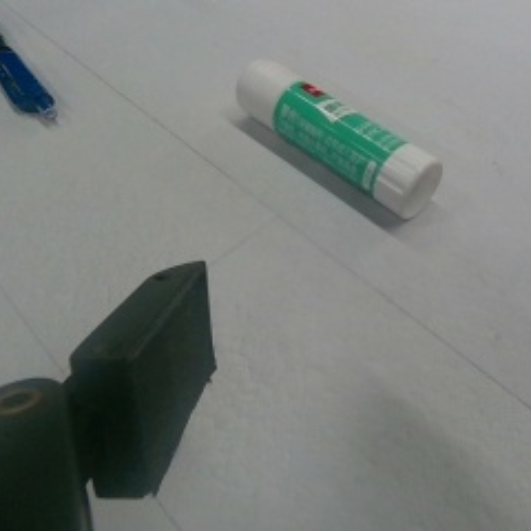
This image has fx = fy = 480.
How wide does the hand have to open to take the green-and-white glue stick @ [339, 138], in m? 0.025 metres
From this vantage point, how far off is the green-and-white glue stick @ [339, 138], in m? 0.186 metres
